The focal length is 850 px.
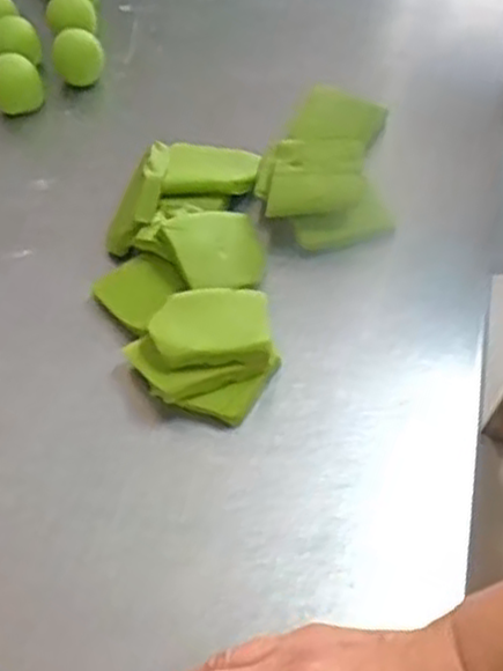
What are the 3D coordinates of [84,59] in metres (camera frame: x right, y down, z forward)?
(-0.148, -0.245, 0.743)

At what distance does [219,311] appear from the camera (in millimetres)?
534

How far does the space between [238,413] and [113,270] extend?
0.15 meters

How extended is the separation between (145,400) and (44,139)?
0.958 feet

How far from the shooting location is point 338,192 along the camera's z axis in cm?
60.5

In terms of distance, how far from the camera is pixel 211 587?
0.47m

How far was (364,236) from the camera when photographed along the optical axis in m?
0.61

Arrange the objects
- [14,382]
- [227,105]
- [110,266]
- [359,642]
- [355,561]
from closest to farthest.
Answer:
[359,642] → [355,561] → [14,382] → [110,266] → [227,105]

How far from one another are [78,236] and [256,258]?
140 millimetres

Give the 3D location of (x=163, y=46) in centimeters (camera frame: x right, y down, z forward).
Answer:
(-8.0, -26.1, 76.0)

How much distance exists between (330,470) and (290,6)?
0.47 m

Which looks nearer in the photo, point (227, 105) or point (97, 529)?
point (97, 529)

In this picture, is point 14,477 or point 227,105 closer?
point 14,477

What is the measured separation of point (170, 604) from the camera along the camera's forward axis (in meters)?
0.47

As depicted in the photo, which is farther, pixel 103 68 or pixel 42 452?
pixel 103 68

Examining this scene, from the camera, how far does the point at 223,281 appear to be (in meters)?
0.58

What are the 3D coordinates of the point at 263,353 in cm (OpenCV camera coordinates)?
(0.7, 1.1, 52.1)

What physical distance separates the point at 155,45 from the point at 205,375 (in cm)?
38.3

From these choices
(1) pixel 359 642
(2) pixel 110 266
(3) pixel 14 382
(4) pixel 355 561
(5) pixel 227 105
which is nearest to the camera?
(1) pixel 359 642

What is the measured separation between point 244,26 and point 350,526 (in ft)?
1.58

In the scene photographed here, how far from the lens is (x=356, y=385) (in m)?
0.55

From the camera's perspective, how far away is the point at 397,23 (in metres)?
0.81

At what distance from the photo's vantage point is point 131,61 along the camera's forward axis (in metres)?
0.76
